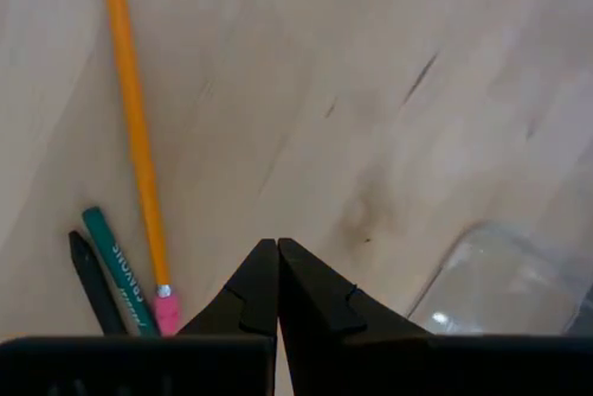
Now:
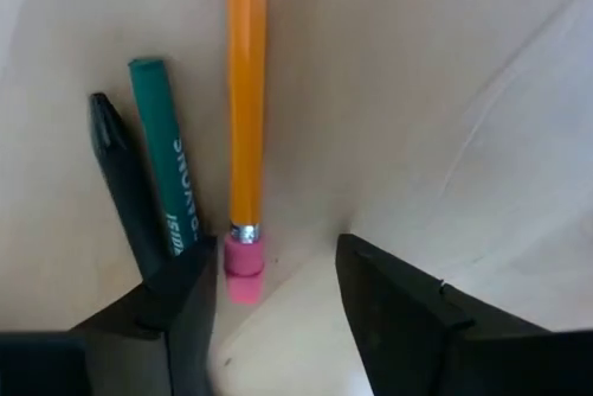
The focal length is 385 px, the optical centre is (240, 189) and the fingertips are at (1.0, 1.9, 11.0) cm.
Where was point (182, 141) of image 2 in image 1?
[118, 246]
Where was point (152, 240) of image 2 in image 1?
[110, 307]
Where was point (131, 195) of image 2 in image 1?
[95, 282]
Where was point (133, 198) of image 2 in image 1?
[96, 284]
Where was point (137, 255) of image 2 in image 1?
[101, 320]
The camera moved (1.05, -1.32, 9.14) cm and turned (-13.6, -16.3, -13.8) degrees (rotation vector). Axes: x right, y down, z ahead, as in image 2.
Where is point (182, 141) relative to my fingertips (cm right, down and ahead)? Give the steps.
In image 1: (118, 246)
Lens distortion: small
With the camera's turn undone = (118, 246) rotated by (13.6, 16.3, 13.8) degrees = (232, 137)
Shift in x = 232 - 182 = 50 px
Pixels from centre = 232 - 240 = -8 px
Depth = (focal length · move right - pixels from centre · move ahead) / shift = (385 · 1.05 - (-8) · 9.14) / 50 = (404.25 - (-73.12)) / 50 = 477.37 / 50 = 9.5 cm
Right of the camera = (x - centre x) · depth / focal length = (182 - 240) · 9.5 / 385 = -1.4 cm
Down from the camera = (y - centre y) · depth / focal length = (141 - 189) · 9.5 / 385 = -1.2 cm
Offset = (right, down, depth) - fingertips = (-1.4, -1.2, 9.5) - (1.0, 1.9, 11.0) = (-2.4, -3.1, -1.5) cm
Is that point where the fingertips would close? no
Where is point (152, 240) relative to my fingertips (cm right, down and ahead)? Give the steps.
In image 1: (110, 307)
Lens distortion: small
With the camera's turn undone = (110, 307) rotated by (13.6, 16.3, 13.8) degrees = (215, 190)
Shift in x = 215 - 152 = 63 px
Pixels from centre = 215 - 240 = -25 px
Depth = (focal length · move right - pixels from centre · move ahead) / shift = (385 · 1.05 - (-25) · 9.14) / 63 = (404.25 - (-228.5)) / 63 = 632.75 / 63 = 10.0 cm
Right of the camera = (x - centre x) · depth / focal length = (152 - 240) · 10.0 / 385 = -2.3 cm
Down from the camera = (y - centre y) · depth / focal length = (240 - 189) · 10.0 / 385 = 1.3 cm
Offset = (right, down, depth) - fingertips = (-2.3, 1.3, 10.0) - (1.0, 1.9, 11.0) = (-3.3, -0.6, -1.0) cm
Is that point where the fingertips would close? maybe
